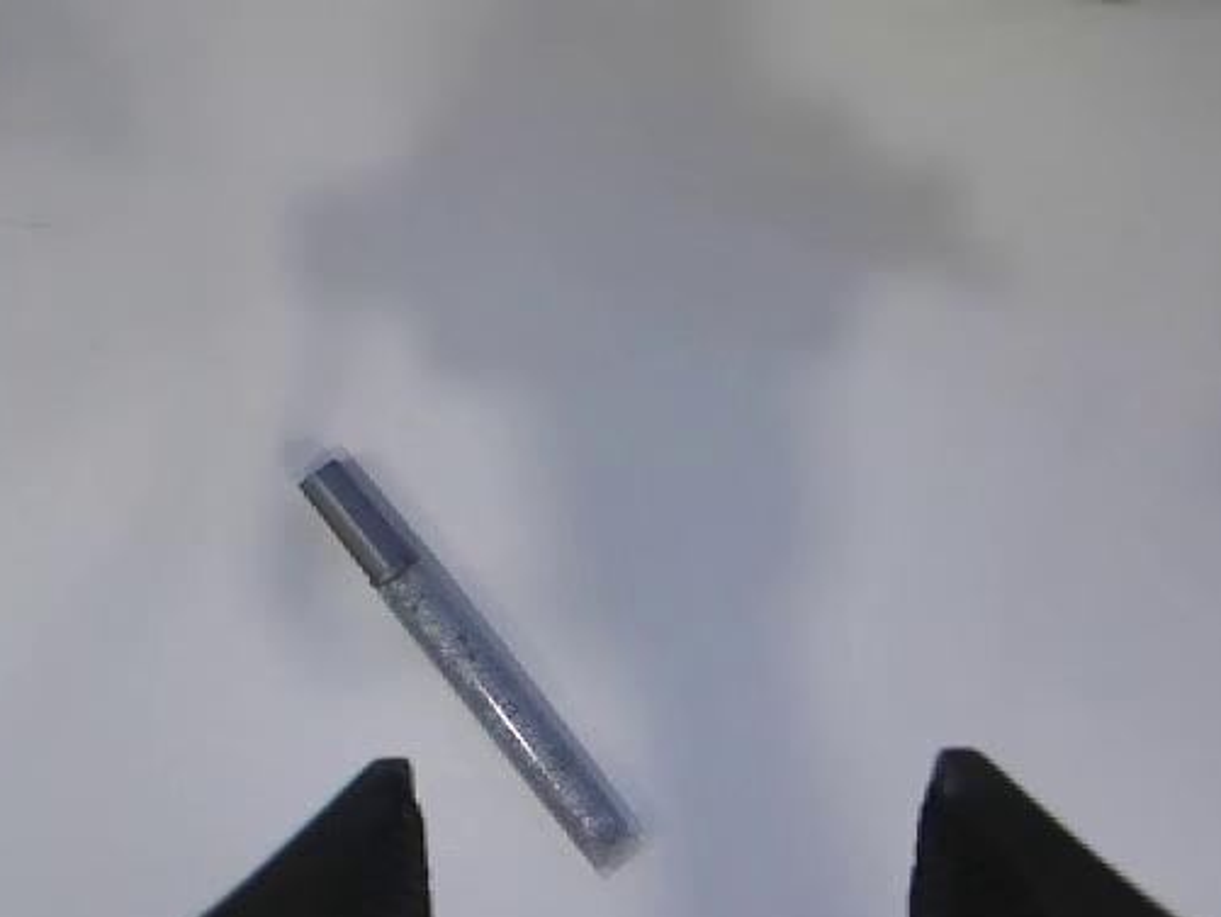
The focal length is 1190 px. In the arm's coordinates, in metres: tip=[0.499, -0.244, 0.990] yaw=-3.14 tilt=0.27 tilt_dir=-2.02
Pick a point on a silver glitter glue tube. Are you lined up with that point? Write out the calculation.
Silver glitter glue tube: pixel (468, 665)
Spot straight below the gripper: (562, 502)
Gap right in the picture: about -0.025 m
Gap up in the picture: about -0.040 m
Picture right, in the arm's axes = (cos(yaw), sin(yaw)) = (cos(-3.14), sin(-3.14)) = (-1.000, -0.002)
Picture up, in the arm's axes = (-sin(yaw), cos(yaw)) = (0.002, -1.000)
Move = gap right * picture right + gap up * picture up = -0.025 * (-1.000, -0.002) + (-0.040) * (0.002, -1.000) = (0.025, 0.040) m
New position = tip + move = (0.499, -0.244) + (0.025, 0.040) = (0.524, -0.204) m
Length of the move = sqrt(0.025^2 + 0.040^2) = 0.047 m
Lined up (within 0.02 m)? 0.047 >= 0.02, so no
